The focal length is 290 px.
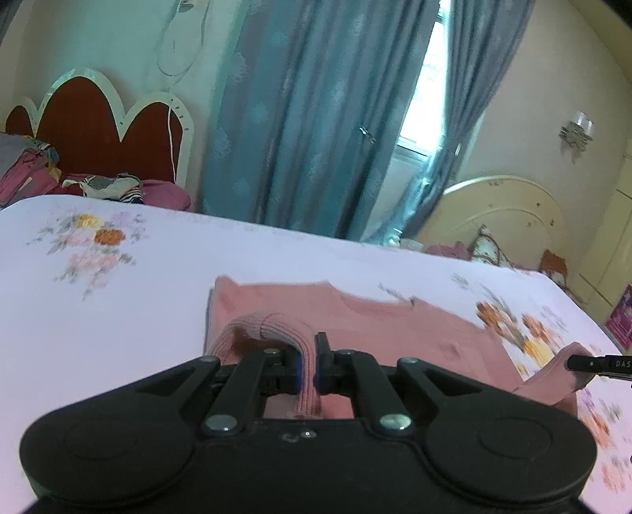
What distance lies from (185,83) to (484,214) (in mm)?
1865

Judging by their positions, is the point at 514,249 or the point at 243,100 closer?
the point at 243,100

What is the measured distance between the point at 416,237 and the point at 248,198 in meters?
0.953

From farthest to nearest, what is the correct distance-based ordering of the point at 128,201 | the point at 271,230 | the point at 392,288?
the point at 128,201
the point at 271,230
the point at 392,288

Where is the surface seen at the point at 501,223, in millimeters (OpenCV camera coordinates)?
(1277, -294, 1649)

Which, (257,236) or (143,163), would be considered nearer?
(257,236)

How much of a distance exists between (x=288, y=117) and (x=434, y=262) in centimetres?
95.5

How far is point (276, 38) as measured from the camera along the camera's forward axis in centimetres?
101.7

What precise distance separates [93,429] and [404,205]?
1634 mm

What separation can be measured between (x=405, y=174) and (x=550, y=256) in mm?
1523

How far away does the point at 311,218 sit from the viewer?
150.7cm

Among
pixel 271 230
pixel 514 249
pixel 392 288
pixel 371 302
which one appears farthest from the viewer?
pixel 514 249

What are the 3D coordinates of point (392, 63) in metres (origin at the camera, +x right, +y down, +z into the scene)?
(0.385, -0.958, 1.105)

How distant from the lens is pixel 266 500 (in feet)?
0.125

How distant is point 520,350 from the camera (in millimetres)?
483

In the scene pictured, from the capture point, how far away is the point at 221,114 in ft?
3.840

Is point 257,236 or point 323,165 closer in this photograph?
point 257,236

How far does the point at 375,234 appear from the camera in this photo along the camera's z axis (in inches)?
63.06

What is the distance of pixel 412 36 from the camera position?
1.017 m

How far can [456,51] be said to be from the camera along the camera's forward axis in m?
1.060

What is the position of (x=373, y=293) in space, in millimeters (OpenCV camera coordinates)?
(115, 47, 524)

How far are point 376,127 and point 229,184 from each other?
0.755 m

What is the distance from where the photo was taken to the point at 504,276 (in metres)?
0.781
